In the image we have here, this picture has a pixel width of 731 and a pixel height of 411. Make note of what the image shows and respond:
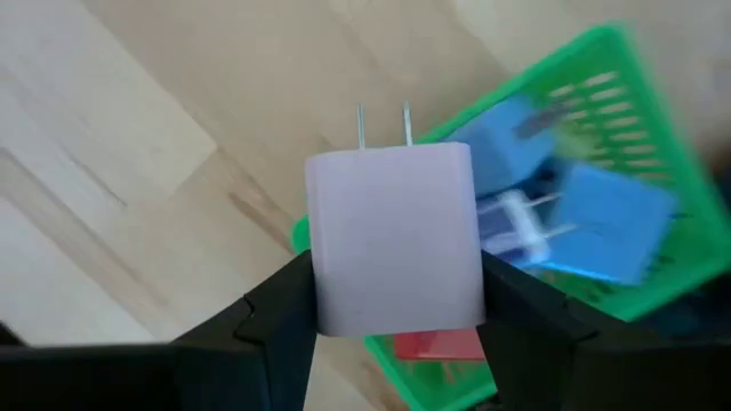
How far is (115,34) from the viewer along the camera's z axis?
0.197 metres

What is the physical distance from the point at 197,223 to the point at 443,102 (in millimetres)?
155

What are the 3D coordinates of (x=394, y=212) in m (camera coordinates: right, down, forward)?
(0.007, 0.002, 0.088)

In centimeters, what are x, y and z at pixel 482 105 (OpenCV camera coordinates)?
(4.5, -3.8, 14.2)

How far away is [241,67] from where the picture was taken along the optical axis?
198mm

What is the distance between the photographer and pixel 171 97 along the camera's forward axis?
0.665ft

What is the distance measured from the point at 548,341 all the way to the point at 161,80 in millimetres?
217

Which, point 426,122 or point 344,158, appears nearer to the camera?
point 344,158

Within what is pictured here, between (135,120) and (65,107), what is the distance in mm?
40

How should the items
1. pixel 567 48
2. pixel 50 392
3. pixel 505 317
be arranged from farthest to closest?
pixel 567 48, pixel 505 317, pixel 50 392

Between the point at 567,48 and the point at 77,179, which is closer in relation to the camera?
the point at 567,48

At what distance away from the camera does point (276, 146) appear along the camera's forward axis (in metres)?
0.206

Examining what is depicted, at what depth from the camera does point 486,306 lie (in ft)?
0.296

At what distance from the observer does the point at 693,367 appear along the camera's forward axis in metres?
0.040

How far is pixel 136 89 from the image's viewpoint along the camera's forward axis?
0.664 ft

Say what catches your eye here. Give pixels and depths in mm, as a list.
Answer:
- lavender plug block (393,234): 87 mm
- green basket (594,103): 161 mm

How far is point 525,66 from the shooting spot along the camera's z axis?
192mm
